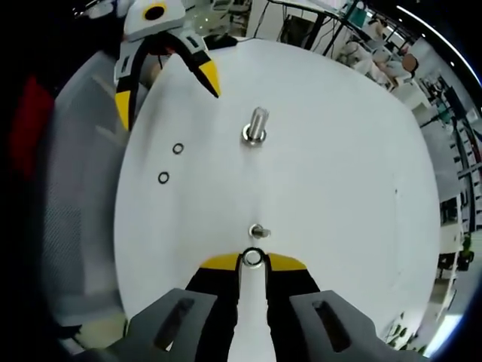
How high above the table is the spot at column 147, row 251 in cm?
Its height is 0.0cm.
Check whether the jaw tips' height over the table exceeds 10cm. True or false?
false
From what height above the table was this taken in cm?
It's 21.6cm up.
